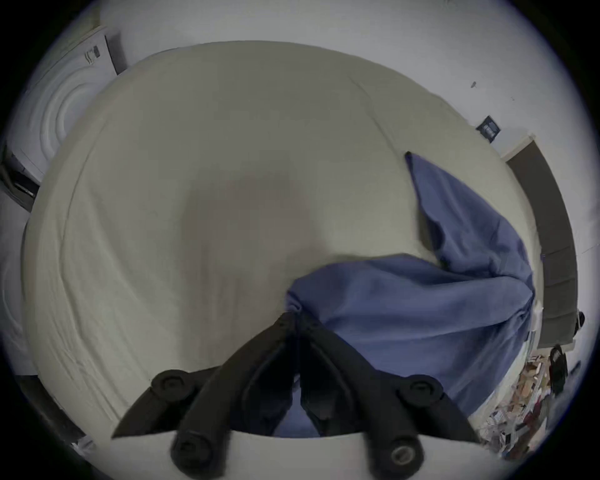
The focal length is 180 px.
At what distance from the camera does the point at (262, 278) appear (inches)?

4.9 inches.

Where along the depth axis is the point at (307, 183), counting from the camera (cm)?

15.3 centimeters.

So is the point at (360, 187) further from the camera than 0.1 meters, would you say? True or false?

True.

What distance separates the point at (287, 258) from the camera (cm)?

13.2 centimeters.

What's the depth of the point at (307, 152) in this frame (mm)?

163 millimeters.

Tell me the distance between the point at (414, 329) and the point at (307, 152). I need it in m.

0.208 meters.

